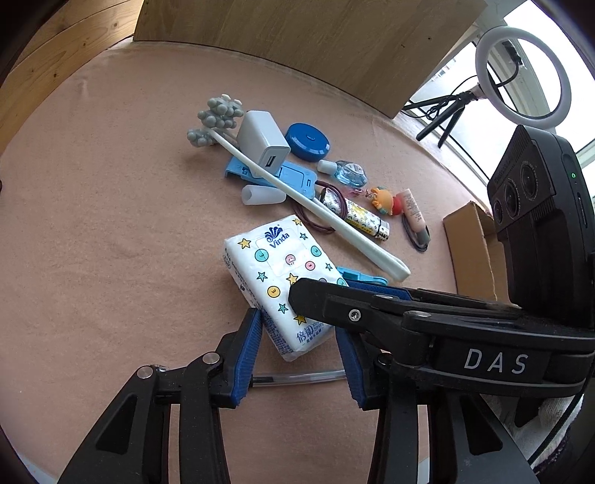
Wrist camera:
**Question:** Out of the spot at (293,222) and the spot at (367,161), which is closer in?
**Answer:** spot at (293,222)

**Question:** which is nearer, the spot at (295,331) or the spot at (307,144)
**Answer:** spot at (295,331)

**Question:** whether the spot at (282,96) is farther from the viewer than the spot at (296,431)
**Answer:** yes

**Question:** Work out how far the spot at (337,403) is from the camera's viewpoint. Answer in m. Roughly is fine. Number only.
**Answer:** 0.15

